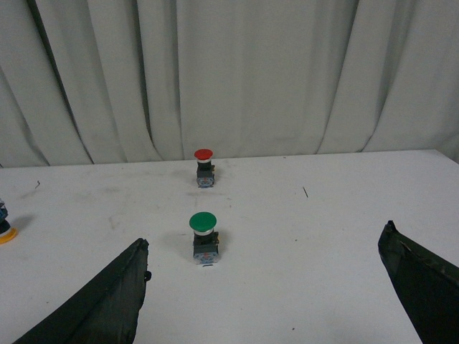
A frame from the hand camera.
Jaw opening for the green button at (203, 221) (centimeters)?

3.6

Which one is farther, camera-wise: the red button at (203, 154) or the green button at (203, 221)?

red button

